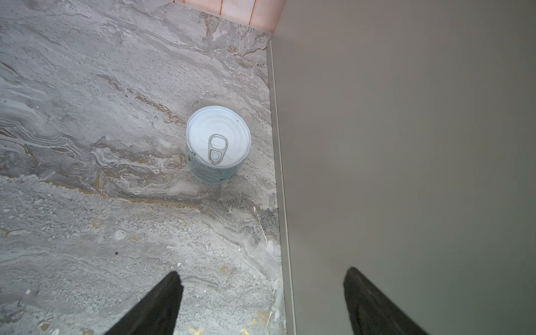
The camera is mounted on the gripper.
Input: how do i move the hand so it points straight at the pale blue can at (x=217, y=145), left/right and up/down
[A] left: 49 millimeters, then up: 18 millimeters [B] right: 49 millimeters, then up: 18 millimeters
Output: A
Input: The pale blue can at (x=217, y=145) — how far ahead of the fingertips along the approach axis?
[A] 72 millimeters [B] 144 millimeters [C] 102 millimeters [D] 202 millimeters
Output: B
